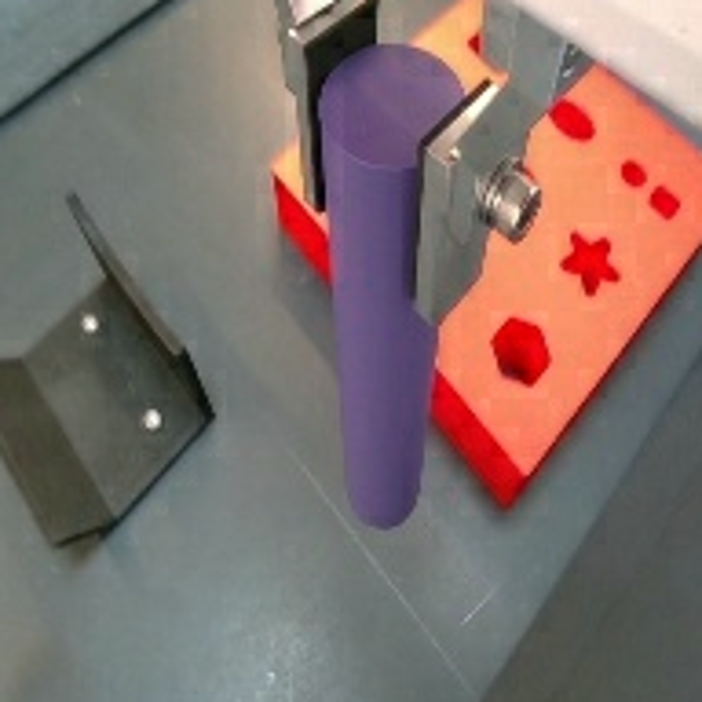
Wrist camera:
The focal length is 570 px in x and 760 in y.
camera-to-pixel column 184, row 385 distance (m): 0.37
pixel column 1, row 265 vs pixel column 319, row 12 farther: pixel column 1, row 265
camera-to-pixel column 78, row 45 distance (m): 0.50
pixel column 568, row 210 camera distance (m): 0.38
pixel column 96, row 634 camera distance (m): 0.34
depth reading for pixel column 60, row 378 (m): 0.39
